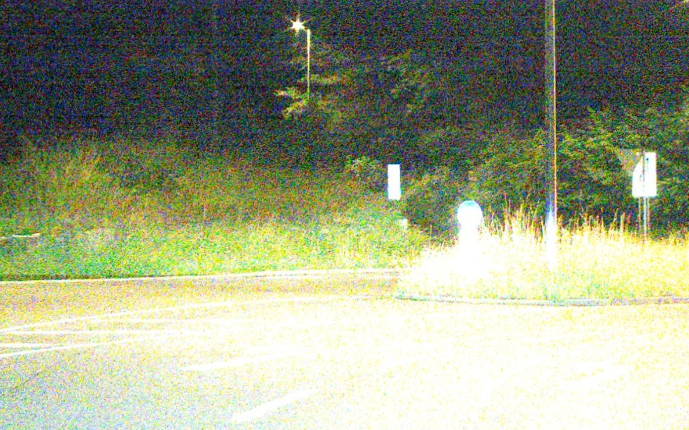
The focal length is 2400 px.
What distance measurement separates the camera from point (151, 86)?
6023cm

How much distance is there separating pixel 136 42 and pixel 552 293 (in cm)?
3345

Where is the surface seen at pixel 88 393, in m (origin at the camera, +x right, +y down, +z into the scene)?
(-1.97, 1.37, 18.49)

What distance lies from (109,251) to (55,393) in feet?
93.9

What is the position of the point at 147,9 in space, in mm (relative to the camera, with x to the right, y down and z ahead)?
(-5832, -6064, 71232)

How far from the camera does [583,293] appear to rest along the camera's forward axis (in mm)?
37308

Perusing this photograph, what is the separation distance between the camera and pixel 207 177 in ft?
170

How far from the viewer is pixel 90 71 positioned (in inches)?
2665

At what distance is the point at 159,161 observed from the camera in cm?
5226

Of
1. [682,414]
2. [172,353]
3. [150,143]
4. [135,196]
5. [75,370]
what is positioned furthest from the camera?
[150,143]

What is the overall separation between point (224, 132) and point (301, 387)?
4075cm

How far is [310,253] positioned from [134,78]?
11041mm

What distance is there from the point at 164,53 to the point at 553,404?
41.5 m

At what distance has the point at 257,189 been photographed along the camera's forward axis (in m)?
55.0

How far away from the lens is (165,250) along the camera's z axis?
1901 inches

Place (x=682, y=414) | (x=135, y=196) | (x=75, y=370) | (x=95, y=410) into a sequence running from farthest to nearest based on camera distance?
(x=135, y=196) > (x=75, y=370) > (x=682, y=414) > (x=95, y=410)

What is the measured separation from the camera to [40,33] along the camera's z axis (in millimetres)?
79742

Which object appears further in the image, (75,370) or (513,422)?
(75,370)

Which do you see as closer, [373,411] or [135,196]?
[373,411]

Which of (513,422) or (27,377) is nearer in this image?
(513,422)

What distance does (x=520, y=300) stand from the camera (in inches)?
1461

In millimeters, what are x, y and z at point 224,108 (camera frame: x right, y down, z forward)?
(-3450, -3048, 68981)

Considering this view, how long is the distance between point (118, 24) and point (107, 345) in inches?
1768
